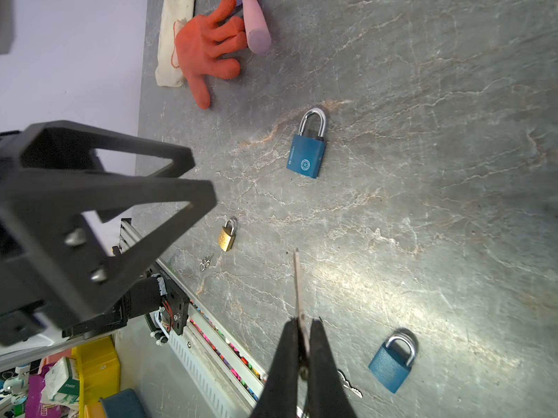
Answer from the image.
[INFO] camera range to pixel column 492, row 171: 13.8 cm
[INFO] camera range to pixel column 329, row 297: 22.8 cm
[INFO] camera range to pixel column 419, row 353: 17.2 cm
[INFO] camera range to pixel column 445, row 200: 15.7 cm
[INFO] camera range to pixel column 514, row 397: 13.5 cm
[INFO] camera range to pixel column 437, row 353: 16.4 cm
